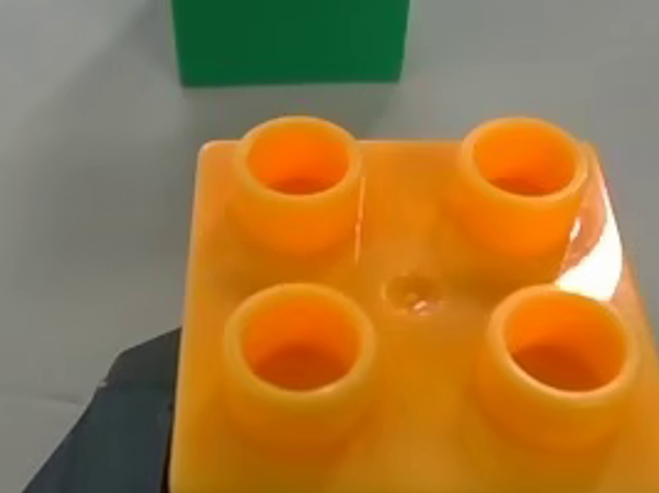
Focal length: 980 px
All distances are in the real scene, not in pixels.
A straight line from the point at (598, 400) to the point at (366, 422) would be 0.6 in long.
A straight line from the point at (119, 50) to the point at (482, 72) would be 2.3 in long.
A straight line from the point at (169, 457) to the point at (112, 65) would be 3.9 in long.
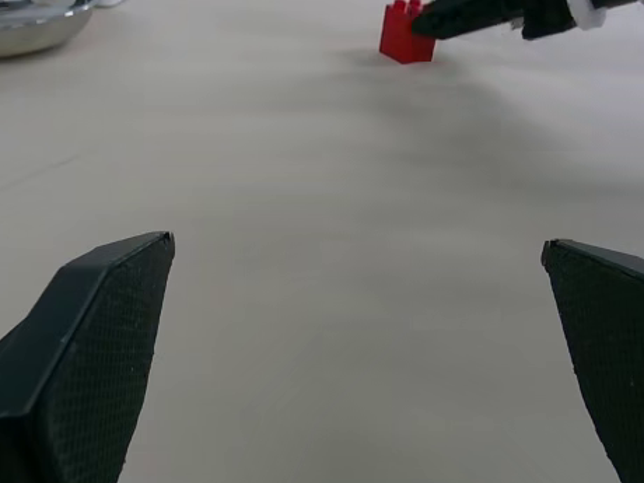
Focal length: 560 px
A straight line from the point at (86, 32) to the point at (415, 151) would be 12.1 in long.
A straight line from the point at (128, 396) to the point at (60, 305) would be 0.7 in long.
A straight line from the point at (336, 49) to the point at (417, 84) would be 3.3 in long.
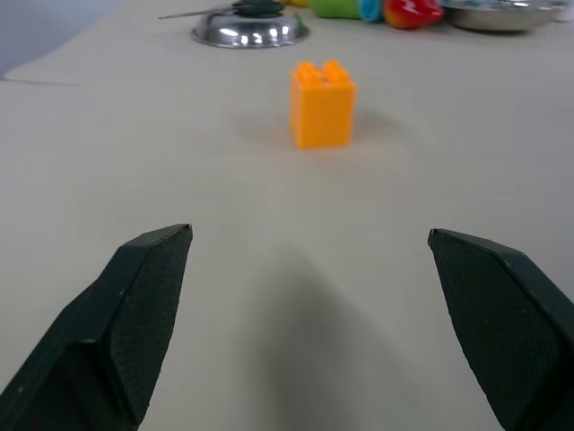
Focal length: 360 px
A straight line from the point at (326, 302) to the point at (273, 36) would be 14.4 in long.
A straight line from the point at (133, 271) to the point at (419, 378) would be 3.5 in long.
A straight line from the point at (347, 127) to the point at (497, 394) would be 7.1 in long.
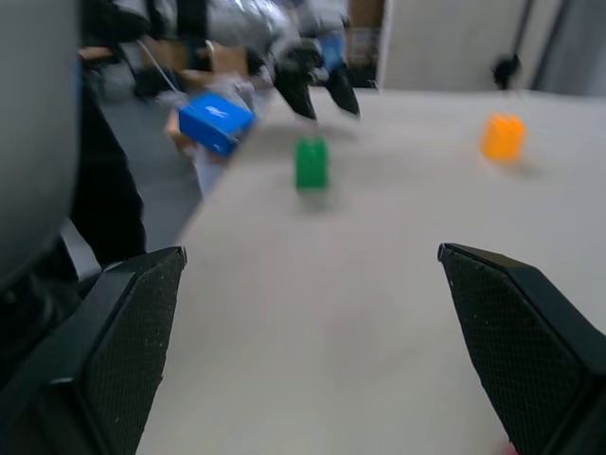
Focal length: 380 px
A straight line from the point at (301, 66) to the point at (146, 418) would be 17.2 in long.
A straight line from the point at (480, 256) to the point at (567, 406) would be 1.3 in long.
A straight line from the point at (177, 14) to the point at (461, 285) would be 18.9 in long.
